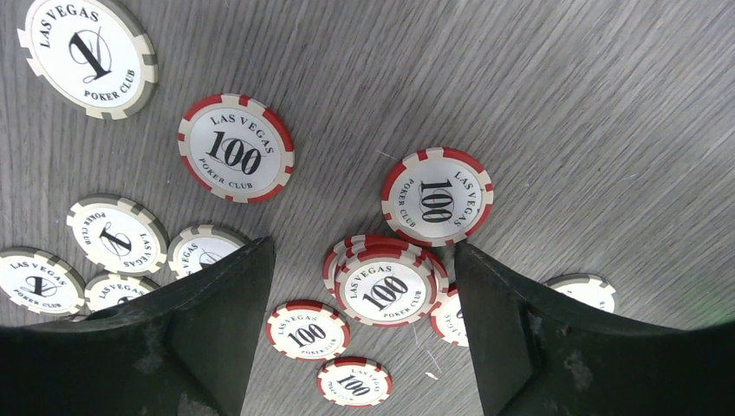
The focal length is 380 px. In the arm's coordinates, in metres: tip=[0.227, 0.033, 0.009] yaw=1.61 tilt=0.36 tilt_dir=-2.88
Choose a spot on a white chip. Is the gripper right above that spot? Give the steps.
White chip: pixel (42, 283)
Spot straight below the gripper: (361, 251)
Offset right in the image ~ -0.145 m
Offset up in the image ~ -0.023 m
Image right, in the arm's axes = (cos(yaw), sin(yaw)) = (cos(1.61), sin(1.61)) = (-0.039, 0.999)
Image up, in the arm's axes = (-sin(yaw), cos(yaw)) = (-0.999, -0.039)
Move = offset right * image right + offset up * image up = -0.145 * (-0.039, 0.999) + (-0.023) * (-0.999, -0.039) = (0.029, -0.144) m
New position = tip + move = (0.227, 0.033) + (0.029, -0.144) = (0.256, -0.111) m
Length of the move = sqrt(0.029**2 + (-0.144)**2) = 0.147 m
Lined up (within 0.02 m)? 0.147 >= 0.02, so no
